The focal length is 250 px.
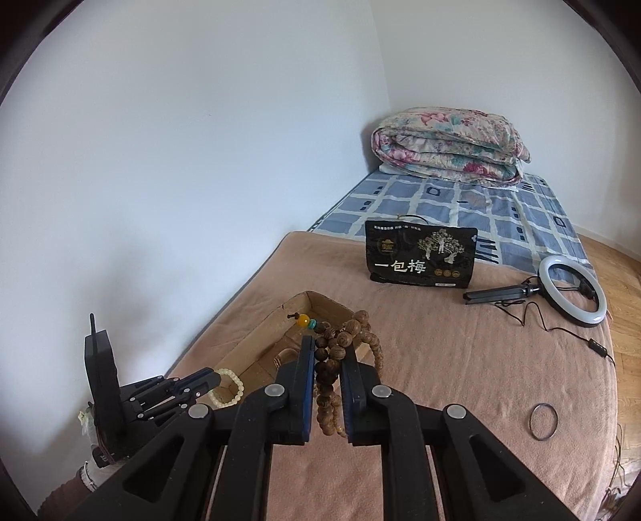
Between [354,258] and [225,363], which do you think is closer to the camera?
[225,363]

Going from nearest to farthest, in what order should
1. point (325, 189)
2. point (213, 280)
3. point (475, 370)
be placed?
point (475, 370), point (213, 280), point (325, 189)

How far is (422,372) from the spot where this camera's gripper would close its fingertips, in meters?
0.327

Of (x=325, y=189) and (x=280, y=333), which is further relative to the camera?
(x=325, y=189)

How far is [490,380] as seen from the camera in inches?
12.88

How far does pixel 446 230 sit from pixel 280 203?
0.469m

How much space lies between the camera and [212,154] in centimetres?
46.2

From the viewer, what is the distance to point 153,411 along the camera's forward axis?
169mm

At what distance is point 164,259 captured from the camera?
17.11 inches

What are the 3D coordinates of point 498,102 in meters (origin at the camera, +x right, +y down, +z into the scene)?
(1.002, -1.004, 0.854)

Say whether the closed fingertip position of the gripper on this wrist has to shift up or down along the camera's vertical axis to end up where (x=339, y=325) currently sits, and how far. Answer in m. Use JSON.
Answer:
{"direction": "down", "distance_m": 0.055}

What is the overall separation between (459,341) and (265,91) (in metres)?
0.755

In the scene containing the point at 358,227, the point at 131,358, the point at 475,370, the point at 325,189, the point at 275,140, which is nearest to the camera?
the point at 475,370

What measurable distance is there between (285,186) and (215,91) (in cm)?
35.7

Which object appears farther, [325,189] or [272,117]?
[325,189]

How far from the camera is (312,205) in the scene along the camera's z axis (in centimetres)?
82.9

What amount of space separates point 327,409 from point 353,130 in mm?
1105

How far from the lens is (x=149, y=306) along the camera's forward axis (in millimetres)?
421

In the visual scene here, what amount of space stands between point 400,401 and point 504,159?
114.5 cm

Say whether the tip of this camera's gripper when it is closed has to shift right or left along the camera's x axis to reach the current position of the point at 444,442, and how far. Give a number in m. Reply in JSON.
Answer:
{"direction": "right", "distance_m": 0.035}

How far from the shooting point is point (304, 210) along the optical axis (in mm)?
798

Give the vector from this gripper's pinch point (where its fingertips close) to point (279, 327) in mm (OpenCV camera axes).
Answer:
(-86, 60, 345)

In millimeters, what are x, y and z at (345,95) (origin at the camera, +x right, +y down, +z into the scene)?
(95, -763, 822)

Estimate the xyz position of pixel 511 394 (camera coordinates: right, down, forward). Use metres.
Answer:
(0.324, 0.199, 0.293)

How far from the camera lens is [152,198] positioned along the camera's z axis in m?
0.377

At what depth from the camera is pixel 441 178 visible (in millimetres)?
971

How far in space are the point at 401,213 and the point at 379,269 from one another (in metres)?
0.356
